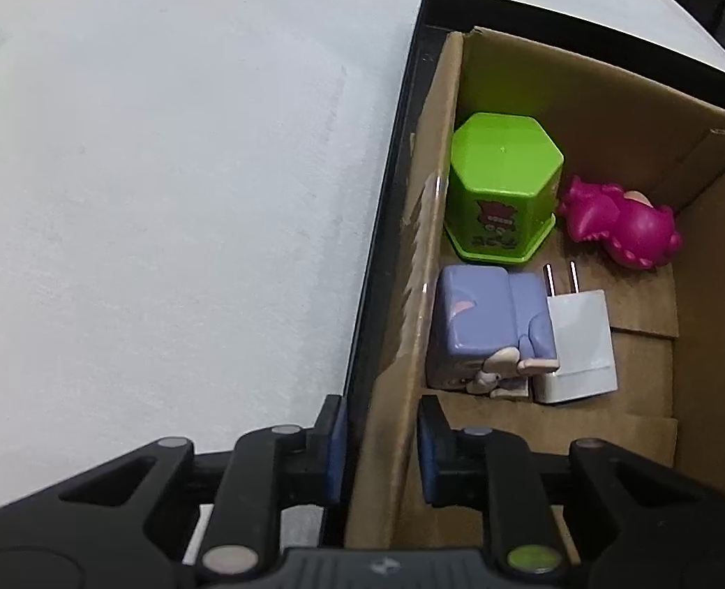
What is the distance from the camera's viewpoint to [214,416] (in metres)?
0.206

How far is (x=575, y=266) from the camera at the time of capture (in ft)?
0.749

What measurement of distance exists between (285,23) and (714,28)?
61.5cm

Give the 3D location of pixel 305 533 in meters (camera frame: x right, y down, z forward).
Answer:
(-0.023, 0.095, 0.191)

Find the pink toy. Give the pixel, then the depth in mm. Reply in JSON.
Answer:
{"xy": [626, 227], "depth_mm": 211}

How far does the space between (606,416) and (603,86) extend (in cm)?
13.7

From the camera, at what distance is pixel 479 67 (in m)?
0.180

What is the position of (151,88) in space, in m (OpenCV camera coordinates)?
(-0.125, -0.119, 0.269)

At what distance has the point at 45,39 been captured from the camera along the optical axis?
0.942 ft

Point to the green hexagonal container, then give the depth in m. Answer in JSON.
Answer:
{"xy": [504, 185], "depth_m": 0.184}

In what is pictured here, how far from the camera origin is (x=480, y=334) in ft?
0.590

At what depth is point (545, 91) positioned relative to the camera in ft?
0.604

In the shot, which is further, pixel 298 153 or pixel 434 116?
pixel 298 153

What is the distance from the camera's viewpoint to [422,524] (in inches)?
6.93

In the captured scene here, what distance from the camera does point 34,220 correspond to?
23.5 centimetres

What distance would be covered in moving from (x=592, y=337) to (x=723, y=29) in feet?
1.973

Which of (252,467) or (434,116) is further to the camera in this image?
(434,116)

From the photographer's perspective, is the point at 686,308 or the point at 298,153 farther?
the point at 298,153

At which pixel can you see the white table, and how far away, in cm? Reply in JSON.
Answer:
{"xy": [145, 168], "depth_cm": 24.8}

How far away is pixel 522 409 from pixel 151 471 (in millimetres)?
157
